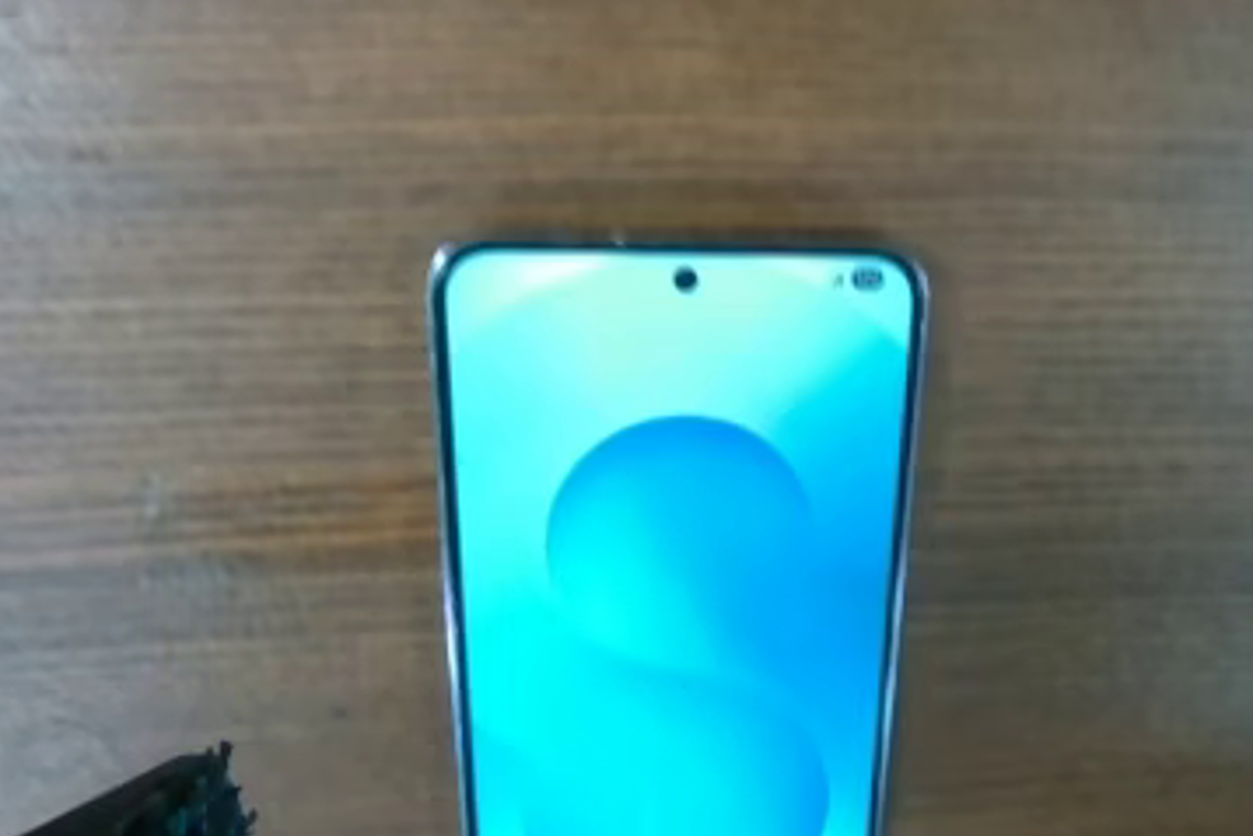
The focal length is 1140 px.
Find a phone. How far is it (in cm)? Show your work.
Position in the image: (673, 383)
Edge pixels: (449, 643), (897, 643)
Size in the image = 897 − 449 = 448 px
Physical size ≈ 7.2 cm
Distance = focal length × physical size / size in the image = 1140 × 7.2 / 448 = 18.3 cm
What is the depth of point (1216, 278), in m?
0.18
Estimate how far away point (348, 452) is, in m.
0.17
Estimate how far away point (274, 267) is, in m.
0.16
